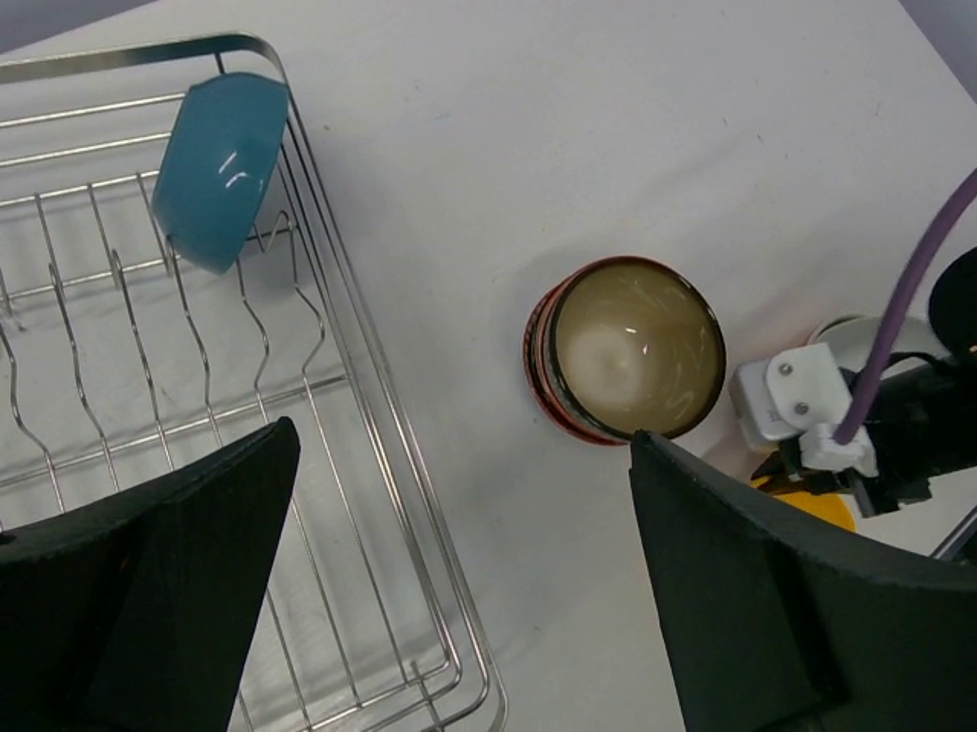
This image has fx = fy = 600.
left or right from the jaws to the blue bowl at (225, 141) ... left
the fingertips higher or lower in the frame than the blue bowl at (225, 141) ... lower
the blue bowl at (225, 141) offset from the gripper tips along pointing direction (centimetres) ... 19.6
